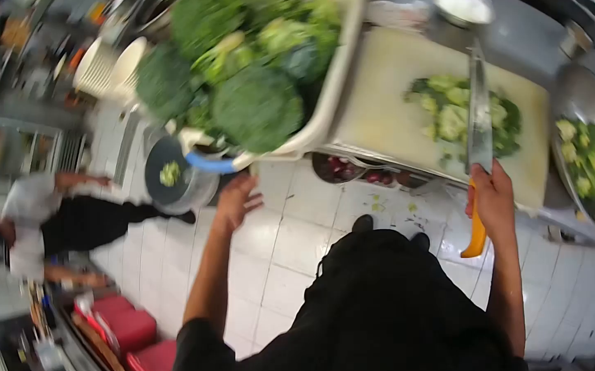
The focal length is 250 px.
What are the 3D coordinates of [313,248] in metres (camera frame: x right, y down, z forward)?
(0.086, 0.348, 1.367)

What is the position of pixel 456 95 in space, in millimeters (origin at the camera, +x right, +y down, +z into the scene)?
(295, -183, 391)

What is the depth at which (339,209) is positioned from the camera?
1.348 m

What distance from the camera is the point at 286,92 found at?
0.314 meters

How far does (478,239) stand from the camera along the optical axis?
0.317m

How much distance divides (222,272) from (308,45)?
405 millimetres

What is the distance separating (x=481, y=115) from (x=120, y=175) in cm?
256.3

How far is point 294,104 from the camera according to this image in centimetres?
32.1

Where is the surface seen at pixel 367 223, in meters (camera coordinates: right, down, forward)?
(0.372, 0.200, 1.291)

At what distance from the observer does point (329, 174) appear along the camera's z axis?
3.371 ft

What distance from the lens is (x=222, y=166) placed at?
38.4cm

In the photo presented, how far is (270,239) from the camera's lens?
144.2 centimetres

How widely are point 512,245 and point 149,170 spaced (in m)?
1.325

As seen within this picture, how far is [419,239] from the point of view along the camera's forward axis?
114.7cm

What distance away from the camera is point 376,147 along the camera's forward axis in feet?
1.606
